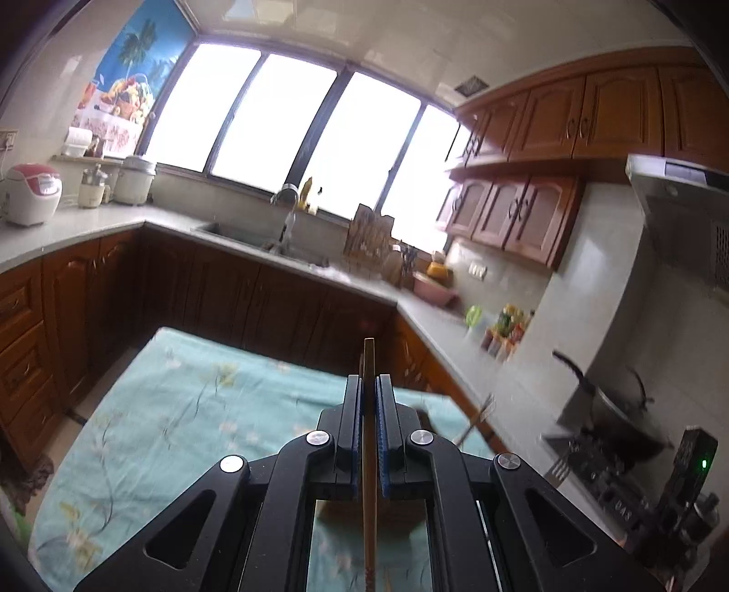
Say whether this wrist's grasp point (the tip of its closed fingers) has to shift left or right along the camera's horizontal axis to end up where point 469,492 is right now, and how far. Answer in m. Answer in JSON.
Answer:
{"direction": "right", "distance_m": 0.024}

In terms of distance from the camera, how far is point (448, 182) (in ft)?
6.856

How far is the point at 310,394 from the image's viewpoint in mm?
569

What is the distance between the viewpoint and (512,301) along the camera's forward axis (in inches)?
55.29

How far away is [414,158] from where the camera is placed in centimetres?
204.2

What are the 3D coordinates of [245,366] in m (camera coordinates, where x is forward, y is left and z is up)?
(0.559, 0.264, -0.117)

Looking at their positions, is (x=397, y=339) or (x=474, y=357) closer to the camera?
(x=474, y=357)

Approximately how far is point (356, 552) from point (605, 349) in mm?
946

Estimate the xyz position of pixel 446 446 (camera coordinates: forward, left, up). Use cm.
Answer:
(7.3, -2.3, -3.9)

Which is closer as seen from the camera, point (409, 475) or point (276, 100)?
point (409, 475)

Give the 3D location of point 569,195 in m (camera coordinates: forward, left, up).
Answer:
(0.901, -0.854, 0.494)

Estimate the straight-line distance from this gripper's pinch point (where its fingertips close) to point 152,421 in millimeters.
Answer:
402

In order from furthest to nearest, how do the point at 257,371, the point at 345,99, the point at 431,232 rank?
the point at 431,232 > the point at 345,99 > the point at 257,371

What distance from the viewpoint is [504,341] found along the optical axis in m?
1.193

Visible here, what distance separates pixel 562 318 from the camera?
88.3 cm

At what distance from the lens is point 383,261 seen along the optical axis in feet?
6.647

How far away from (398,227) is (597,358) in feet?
5.923

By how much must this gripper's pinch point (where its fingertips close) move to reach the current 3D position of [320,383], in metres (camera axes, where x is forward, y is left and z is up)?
(0.491, 0.110, -0.129)

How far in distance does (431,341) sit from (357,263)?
106.6cm

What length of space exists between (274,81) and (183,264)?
1.564 metres

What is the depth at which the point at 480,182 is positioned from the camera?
159.2 centimetres

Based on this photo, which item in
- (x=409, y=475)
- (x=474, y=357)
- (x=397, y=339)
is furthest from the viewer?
(x=397, y=339)

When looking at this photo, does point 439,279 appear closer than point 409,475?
No

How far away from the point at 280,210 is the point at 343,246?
52.4 centimetres

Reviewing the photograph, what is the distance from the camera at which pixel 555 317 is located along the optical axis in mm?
925

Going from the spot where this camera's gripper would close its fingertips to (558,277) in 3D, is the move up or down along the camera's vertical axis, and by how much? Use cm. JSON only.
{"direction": "up", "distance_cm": 17.4}

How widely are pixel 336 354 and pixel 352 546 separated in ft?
4.331
